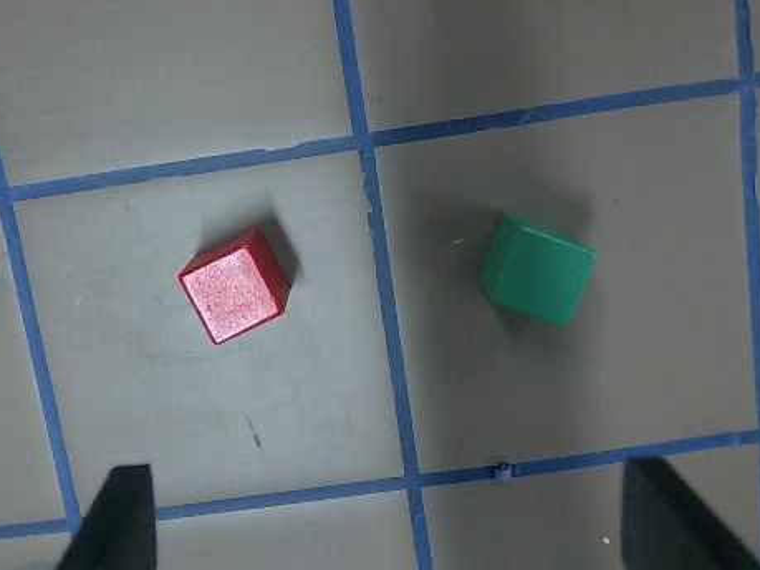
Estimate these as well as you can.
whats the distance to the red block from the gripper fingers
[a] 12 in
[b] 22 in
Answer:
[a] 12 in
fingers to the green cube how far
[a] 19 in
[b] 13 in
[c] 8 in
Answer:
[b] 13 in
